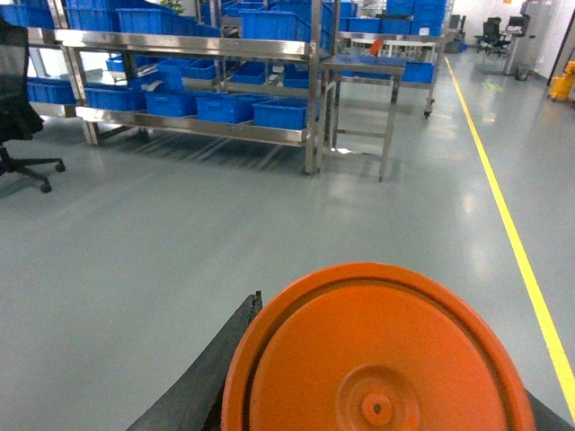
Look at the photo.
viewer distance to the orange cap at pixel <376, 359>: 0.07 metres
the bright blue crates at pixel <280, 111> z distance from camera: 2.43 metres
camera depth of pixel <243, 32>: 2.20 metres
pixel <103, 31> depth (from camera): 2.48 metres
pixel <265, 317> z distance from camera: 0.08 metres
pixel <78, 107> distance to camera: 2.84 metres
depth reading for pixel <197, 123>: 2.60 metres
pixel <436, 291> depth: 0.07 metres
